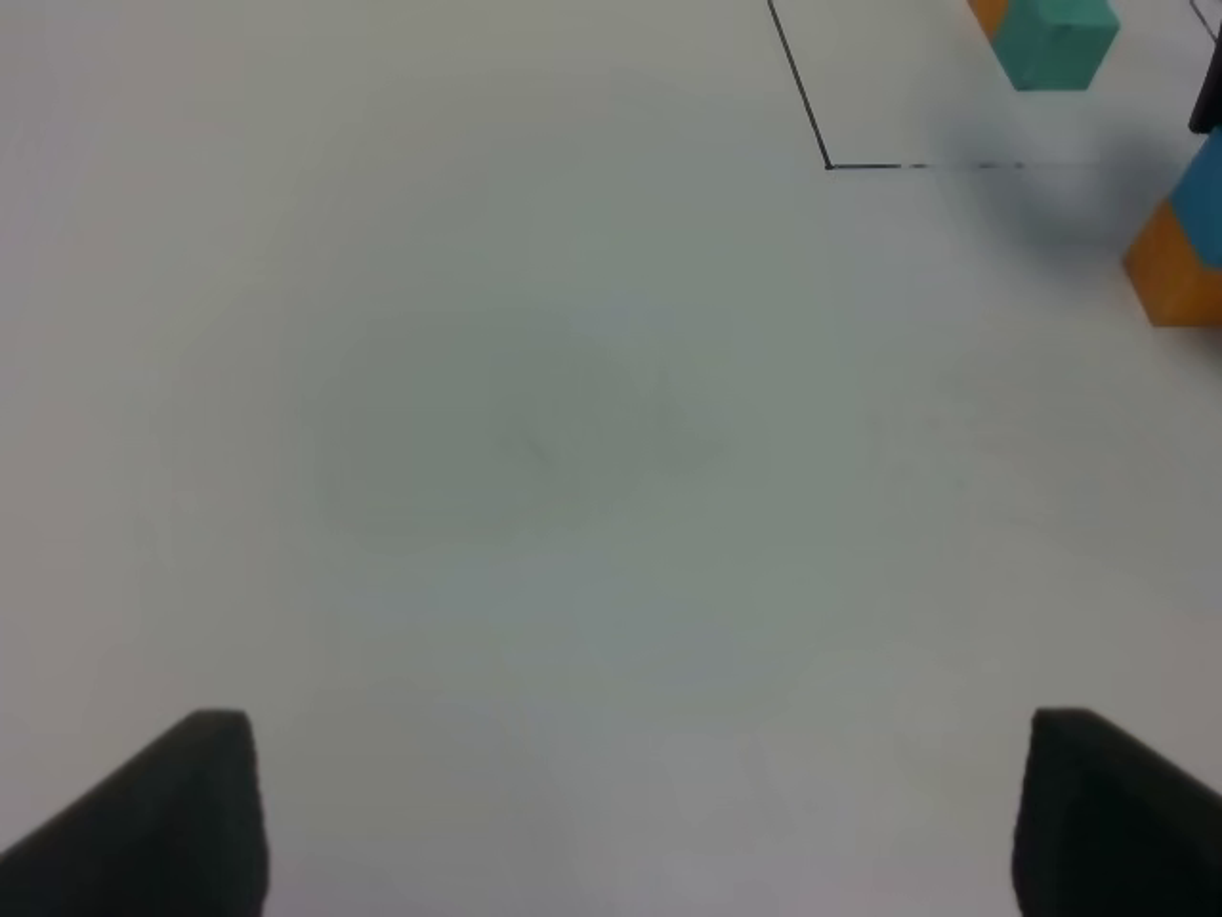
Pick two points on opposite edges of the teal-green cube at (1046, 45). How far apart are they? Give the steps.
True span: about 5.5 cm
Endpoints: (993, 45), (1110, 45)
Apparent span = 1110 - 993 = 117 px
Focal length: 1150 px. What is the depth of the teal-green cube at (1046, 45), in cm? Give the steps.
Distance from the camera = focal length * true span / apparent span = 1150 * 5.5 / 117 = 54.1 cm
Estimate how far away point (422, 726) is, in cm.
36.0
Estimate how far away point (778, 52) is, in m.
0.57
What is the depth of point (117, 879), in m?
0.09
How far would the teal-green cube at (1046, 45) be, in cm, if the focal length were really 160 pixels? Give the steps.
Distance from the camera = focal length * true span / apparent span = 160 * 5.5 / 117 = 7.5 cm
